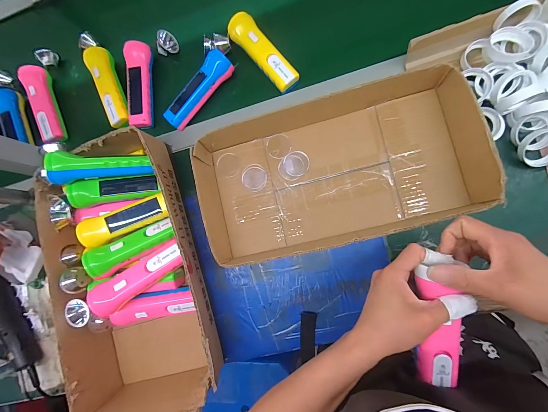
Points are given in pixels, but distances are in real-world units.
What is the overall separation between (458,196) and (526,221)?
112 mm

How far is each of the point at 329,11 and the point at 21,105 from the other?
865 millimetres

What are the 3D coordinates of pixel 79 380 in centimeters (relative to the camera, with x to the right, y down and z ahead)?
(-30.5, 27.4, 40.6)

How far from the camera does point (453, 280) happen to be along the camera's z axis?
0.850 feet

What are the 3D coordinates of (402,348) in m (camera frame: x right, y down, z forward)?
(0.133, 0.147, 0.268)

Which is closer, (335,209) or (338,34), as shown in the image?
(335,209)

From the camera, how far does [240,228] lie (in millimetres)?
456

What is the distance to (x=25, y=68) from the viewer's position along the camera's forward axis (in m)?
0.529

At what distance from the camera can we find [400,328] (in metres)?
0.268

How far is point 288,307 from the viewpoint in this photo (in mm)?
445

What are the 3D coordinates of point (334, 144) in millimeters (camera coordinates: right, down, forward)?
(106, -107, 451)

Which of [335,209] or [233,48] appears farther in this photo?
[233,48]

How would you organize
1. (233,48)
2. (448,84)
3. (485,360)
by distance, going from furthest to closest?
(233,48) > (448,84) > (485,360)

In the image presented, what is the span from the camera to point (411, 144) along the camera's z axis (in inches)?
16.54

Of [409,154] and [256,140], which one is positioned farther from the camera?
[256,140]

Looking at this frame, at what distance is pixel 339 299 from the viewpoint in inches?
17.05

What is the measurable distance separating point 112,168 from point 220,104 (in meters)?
0.229

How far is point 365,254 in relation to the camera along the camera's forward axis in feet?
1.396

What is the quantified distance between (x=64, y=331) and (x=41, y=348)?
18.7cm

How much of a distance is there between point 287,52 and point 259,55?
53.2cm

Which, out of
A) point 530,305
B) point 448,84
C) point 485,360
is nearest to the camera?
point 530,305

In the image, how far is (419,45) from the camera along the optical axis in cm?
40.6

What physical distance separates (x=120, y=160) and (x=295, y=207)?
0.973 ft
